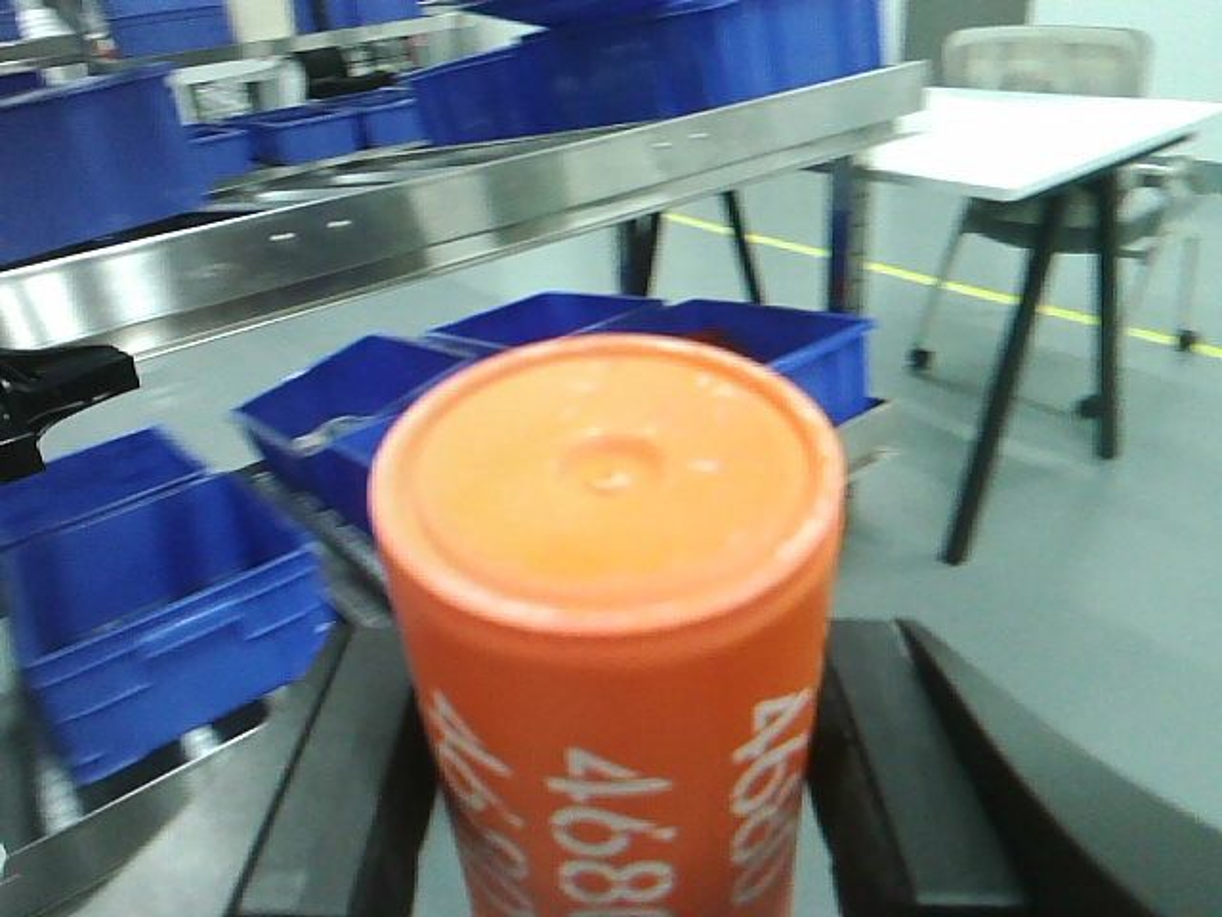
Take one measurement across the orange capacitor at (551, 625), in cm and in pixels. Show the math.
Actual size: about 3.8 cm
Opposite edges: (400, 625), (825, 625)
Size in pixels = 825 - 400 = 425 px
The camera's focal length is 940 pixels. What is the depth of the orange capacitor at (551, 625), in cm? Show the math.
Distance = focal length * actual size / size in pixels = 940 * 3.8 / 425 = 8.4 cm
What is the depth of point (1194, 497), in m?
2.279
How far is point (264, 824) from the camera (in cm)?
8.1
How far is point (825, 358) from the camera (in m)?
1.534
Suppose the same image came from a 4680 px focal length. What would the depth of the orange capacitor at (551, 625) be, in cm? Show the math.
Distance = focal length * actual size / size in pixels = 4680 * 3.8 / 425 = 41.8 cm
